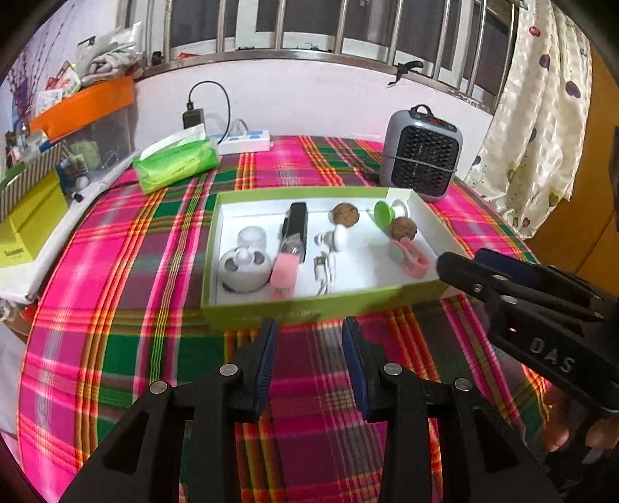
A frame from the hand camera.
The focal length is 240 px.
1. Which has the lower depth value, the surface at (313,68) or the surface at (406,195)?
the surface at (406,195)
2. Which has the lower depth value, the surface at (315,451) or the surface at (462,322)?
the surface at (315,451)
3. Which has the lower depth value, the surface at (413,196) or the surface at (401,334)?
the surface at (401,334)
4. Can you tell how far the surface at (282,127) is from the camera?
around 51.9 centimeters
